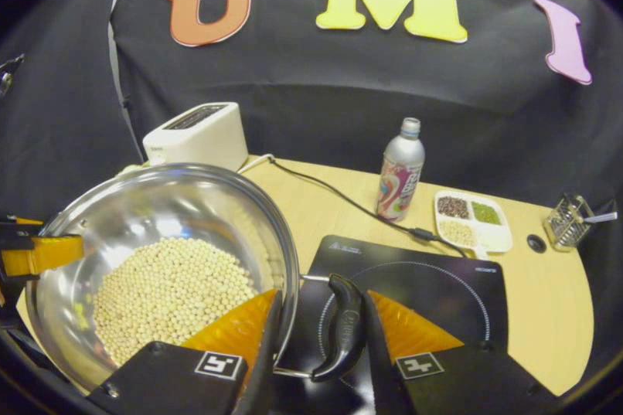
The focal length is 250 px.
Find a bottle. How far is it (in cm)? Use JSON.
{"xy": [401, 181], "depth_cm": 39.0}
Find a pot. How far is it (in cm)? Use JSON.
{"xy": [161, 208], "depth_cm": 22.7}
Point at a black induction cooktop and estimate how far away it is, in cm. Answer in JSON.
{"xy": [440, 293], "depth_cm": 26.4}
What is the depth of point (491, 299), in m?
0.244
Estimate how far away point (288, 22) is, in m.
0.487
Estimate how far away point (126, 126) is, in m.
0.645
